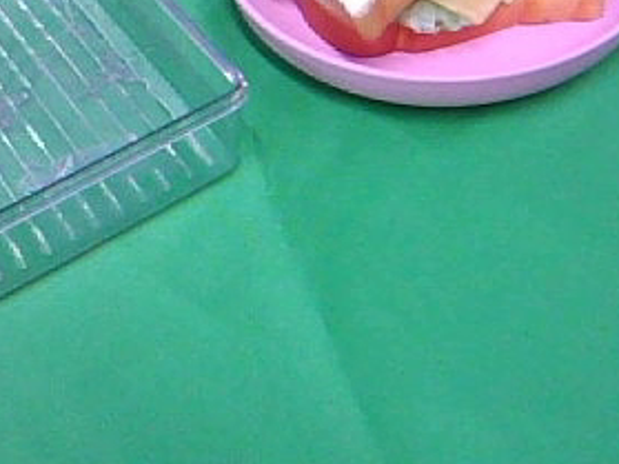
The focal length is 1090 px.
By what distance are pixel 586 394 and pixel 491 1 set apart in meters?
0.183

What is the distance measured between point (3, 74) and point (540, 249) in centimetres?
25.6

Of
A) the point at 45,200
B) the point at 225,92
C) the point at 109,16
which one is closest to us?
the point at 45,200

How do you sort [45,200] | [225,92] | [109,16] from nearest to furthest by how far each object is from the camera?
[45,200] → [225,92] → [109,16]

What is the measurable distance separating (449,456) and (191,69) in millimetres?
191

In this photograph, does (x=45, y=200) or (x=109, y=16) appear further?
(x=109, y=16)

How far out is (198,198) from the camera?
45.7cm

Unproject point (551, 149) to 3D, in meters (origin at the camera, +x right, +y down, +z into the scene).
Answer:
(0.103, -0.035, 0.465)

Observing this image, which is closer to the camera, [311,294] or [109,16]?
[311,294]

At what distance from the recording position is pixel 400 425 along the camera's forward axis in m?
0.393

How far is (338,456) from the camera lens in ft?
1.271

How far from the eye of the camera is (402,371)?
0.406m

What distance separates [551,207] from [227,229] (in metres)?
0.132

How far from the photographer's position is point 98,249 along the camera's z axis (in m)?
0.442

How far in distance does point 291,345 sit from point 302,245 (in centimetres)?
4.6

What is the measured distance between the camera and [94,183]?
1.350 feet

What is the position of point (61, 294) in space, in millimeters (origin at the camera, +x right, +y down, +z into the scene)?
(-97, 24, 431)

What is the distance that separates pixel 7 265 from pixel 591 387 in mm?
220

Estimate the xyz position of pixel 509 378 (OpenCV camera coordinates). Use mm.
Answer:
(72, 53, 403)

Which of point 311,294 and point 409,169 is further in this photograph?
point 409,169

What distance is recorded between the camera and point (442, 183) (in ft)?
1.499

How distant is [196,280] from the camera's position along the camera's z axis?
432 mm

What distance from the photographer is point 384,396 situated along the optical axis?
400 millimetres
